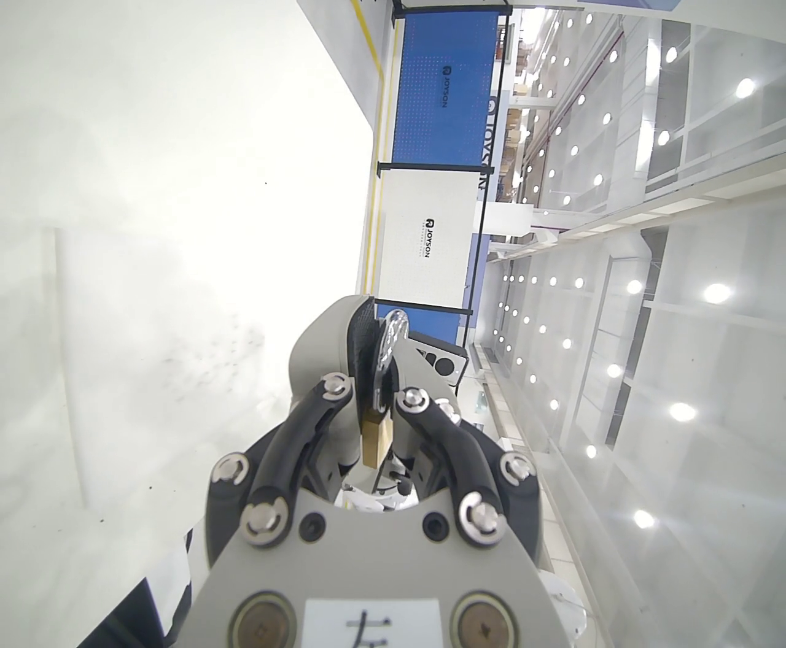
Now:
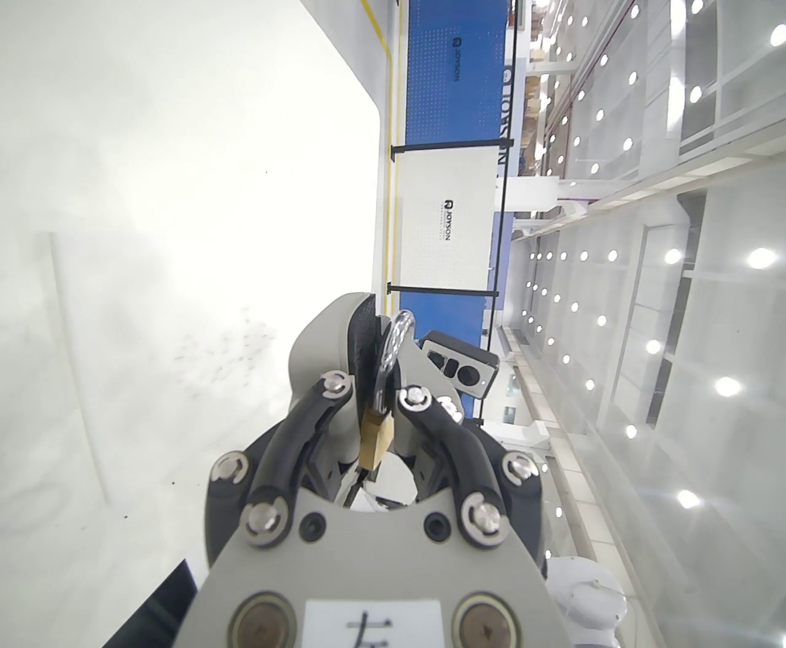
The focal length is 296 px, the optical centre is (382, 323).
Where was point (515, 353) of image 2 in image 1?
[485, 371]
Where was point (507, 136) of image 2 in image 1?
[488, 163]
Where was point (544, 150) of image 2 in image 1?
[521, 179]
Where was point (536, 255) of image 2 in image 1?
[509, 277]
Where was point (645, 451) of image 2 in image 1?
[603, 471]
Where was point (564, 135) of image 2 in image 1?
[540, 167]
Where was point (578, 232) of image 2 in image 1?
[548, 258]
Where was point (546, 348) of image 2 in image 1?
[514, 368]
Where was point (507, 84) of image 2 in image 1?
[491, 114]
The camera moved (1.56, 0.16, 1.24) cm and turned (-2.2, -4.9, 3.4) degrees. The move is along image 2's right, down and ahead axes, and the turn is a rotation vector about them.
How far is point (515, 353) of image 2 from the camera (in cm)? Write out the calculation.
Same point in image 1: (485, 371)
Lens distortion: small
Corrected for the turn = (485, 371) rotated by (2.2, 4.9, -3.4) degrees = (516, 354)
Shift in x = 516 - 515 = 1 px, too small to triangulate
Depth by eye ≈ 723.9 cm
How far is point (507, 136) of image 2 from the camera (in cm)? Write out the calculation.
Same point in image 1: (488, 163)
Lens distortion: small
Corrected for the turn = (488, 163) rotated by (2.2, 4.9, -3.4) degrees = (510, 135)
Shift in x = 510 - 507 = 3 px, too small to triangulate
Depth by eye ≈ 246.7 cm
